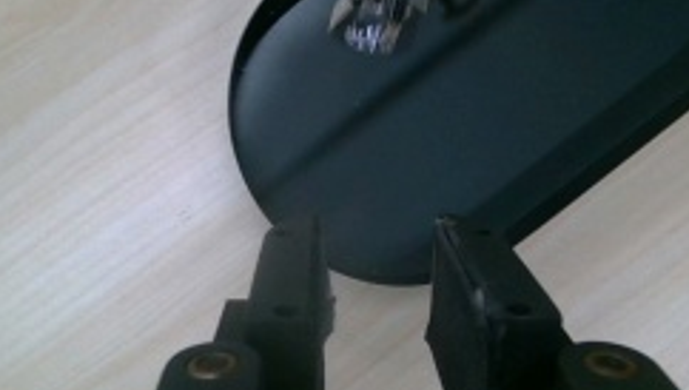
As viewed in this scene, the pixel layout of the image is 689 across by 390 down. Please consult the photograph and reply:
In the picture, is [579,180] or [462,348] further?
[579,180]

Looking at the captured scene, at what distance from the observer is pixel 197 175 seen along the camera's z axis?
0.929 ft

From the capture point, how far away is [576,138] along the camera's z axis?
0.30 m

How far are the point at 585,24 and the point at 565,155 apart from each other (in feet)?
0.21

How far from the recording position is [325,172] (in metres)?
0.29

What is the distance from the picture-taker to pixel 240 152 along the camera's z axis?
11.17 inches

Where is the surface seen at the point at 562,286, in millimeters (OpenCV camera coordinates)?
(105, 44, 300)

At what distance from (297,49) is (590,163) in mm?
150

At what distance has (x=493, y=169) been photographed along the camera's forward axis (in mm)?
299

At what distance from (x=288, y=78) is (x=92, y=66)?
90mm

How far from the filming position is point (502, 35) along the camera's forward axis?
301mm

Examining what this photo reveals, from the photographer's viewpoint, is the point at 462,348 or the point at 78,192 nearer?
the point at 462,348

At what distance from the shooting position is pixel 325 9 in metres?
0.29

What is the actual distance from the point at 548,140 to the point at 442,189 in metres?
0.06

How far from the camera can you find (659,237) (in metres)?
0.31

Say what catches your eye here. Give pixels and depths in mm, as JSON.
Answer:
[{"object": "oval black tray", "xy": [570, 69], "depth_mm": 304}]

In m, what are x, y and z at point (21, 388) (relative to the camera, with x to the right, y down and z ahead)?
(-0.147, 0.088, 0.269)

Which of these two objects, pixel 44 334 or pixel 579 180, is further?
pixel 579 180
